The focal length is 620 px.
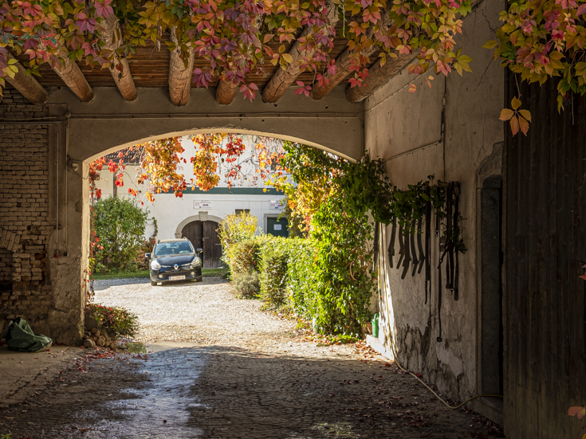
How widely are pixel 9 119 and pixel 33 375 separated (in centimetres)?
406

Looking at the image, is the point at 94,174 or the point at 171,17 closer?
the point at 171,17

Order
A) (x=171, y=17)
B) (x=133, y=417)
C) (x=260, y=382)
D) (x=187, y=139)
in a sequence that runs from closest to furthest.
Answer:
(x=171, y=17) < (x=133, y=417) < (x=260, y=382) < (x=187, y=139)

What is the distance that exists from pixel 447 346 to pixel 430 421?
3.61 ft

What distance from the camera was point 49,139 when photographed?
9.25 metres

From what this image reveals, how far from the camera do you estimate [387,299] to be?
344 inches

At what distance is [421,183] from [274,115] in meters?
3.43

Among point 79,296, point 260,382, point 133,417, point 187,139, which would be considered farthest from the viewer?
point 187,139

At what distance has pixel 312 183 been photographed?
1071 centimetres

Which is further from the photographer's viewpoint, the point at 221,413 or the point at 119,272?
the point at 119,272

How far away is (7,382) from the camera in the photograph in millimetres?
6736

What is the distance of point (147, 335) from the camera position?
10726 millimetres

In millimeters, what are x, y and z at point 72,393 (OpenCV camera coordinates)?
(-2320, 1825, 6501)

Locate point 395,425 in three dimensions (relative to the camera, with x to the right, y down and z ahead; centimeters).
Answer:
(89, 180, 542)

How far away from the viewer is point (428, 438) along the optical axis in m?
5.05

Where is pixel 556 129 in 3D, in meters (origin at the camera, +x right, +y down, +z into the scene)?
(1.78, -0.61, 4.20)

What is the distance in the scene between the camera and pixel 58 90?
9.29 meters

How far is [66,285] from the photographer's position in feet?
30.2

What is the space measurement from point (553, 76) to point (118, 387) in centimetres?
530

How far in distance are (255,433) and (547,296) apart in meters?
2.55

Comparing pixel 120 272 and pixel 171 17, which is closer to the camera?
pixel 171 17

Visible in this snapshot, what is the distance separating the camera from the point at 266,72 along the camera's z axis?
8302 millimetres

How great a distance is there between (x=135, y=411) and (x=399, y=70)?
16.5ft
